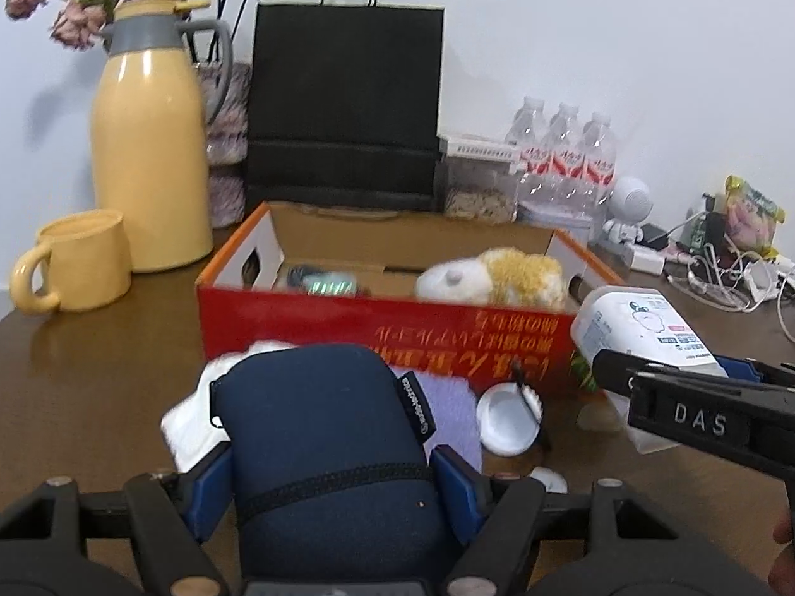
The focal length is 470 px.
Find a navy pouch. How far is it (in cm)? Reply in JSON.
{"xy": [328, 442], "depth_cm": 13.7}
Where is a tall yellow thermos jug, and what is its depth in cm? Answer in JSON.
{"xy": [149, 162], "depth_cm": 44.6}
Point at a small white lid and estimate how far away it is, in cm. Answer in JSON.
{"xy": [508, 420], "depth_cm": 26.6}
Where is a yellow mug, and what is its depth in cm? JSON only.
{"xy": [83, 261], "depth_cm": 39.6}
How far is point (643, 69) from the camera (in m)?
0.58
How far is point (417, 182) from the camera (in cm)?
60.3
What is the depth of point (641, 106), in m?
0.61
